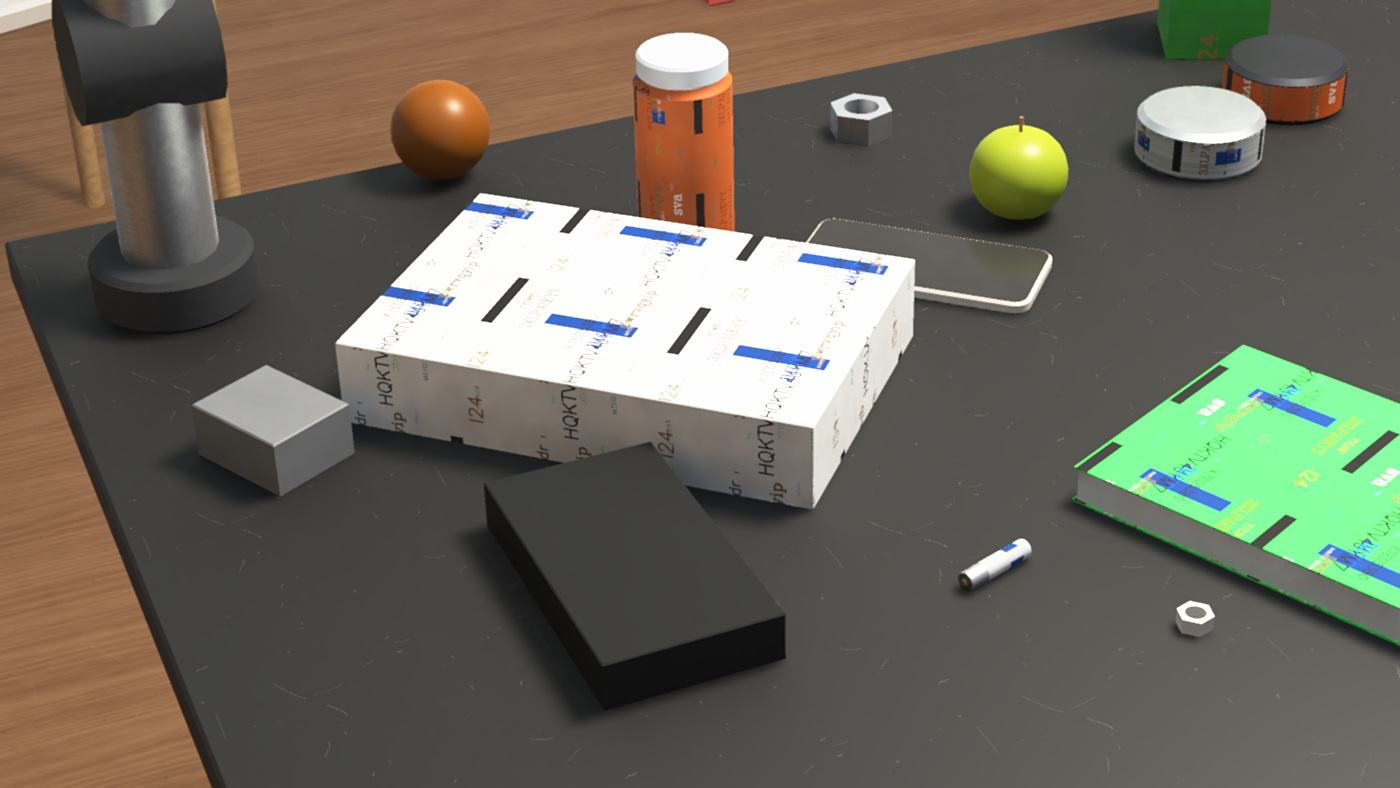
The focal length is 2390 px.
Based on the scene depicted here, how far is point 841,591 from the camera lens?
3.974 feet

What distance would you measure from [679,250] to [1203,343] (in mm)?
314

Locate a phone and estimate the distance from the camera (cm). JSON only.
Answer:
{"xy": [949, 264], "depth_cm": 148.5}

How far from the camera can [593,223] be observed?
144.6cm

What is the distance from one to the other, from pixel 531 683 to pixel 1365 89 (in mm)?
865

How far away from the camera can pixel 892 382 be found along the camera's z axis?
1383 mm

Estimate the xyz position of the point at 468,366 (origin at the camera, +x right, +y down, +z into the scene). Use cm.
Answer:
(-12.6, -1.5, 130.6)

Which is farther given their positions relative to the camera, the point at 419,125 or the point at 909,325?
the point at 419,125

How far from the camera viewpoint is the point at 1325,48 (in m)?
1.687

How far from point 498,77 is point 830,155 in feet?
6.164

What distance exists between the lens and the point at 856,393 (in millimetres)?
1320

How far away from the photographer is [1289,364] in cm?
134.9

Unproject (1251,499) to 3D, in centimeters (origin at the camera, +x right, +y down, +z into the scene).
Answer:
(28.5, 5.4, 123.5)

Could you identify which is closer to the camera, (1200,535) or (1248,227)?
(1200,535)

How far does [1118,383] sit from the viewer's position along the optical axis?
54.19 inches

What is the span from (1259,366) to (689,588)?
1.257ft

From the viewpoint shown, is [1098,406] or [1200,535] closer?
[1200,535]

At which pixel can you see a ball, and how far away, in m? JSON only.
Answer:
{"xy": [440, 129], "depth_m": 1.576}

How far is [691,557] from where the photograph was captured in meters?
1.191
